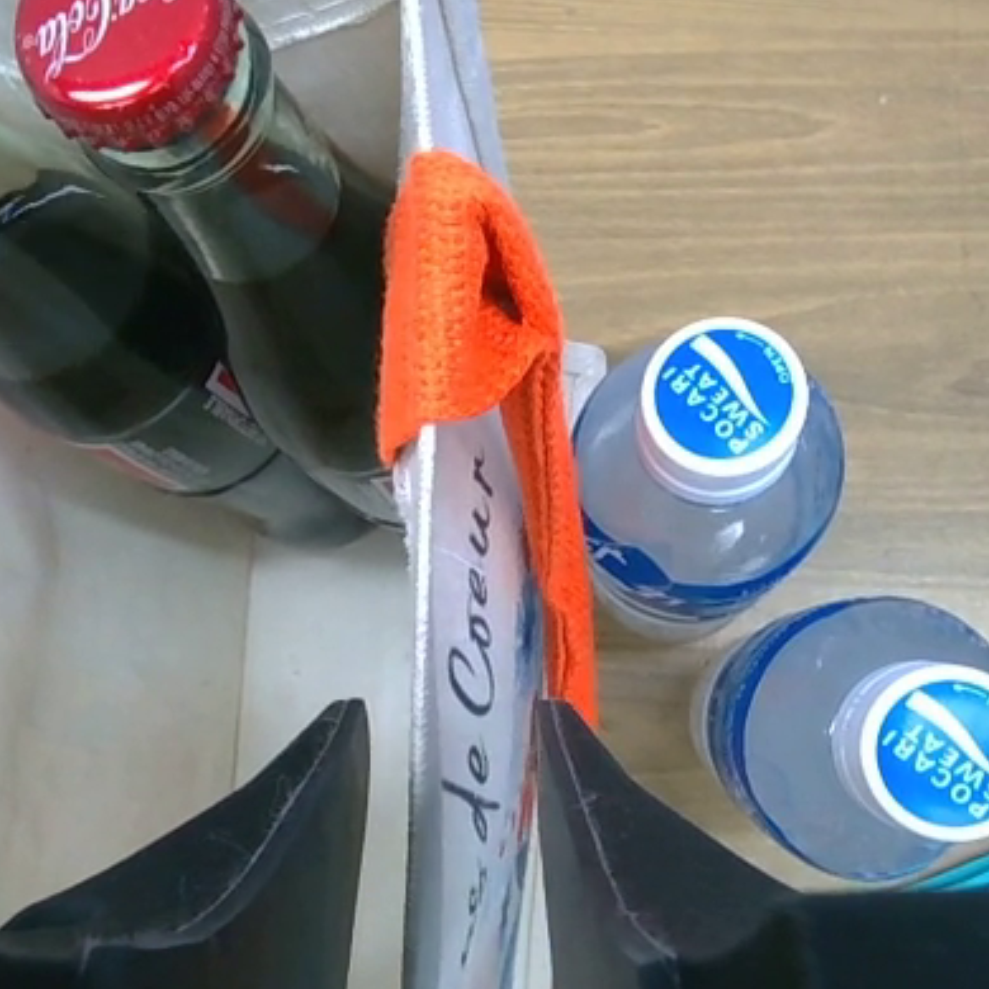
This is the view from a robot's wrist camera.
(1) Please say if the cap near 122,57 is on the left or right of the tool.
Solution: Left
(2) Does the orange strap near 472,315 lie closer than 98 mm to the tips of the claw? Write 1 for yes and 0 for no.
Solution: 1
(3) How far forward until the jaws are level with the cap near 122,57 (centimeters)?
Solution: 4.1 cm
